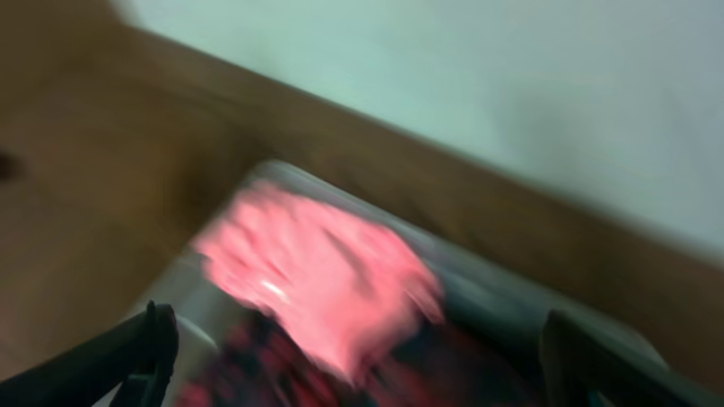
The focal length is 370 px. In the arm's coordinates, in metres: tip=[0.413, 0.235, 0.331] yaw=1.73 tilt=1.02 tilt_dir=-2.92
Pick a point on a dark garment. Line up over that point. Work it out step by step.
Dark garment: pixel (476, 374)
Where the gripper would land: below the image
Error right in the image ≈ 0.077 m
Error up in the image ≈ 0.027 m
Image right, in the arm's axes = (cos(yaw), sin(yaw)) = (cos(1.73), sin(1.73)) = (-0.159, 0.987)
Image up, in the arm's axes = (-sin(yaw), cos(yaw)) = (-0.987, -0.159)
Move = error right × image right + error up × image up = 0.077 × (-0.159, 0.987) + 0.027 × (-0.987, -0.159) = (-0.039, 0.072) m
Target = tip + move = (0.413, 0.235) + (-0.039, 0.072) = (0.374, 0.307) m
Distance to move = √((-0.039)² + 0.072²) = 0.082 m
Lined up to begin with (within 0.02 m)? 0.082 ≥ 0.02, so no
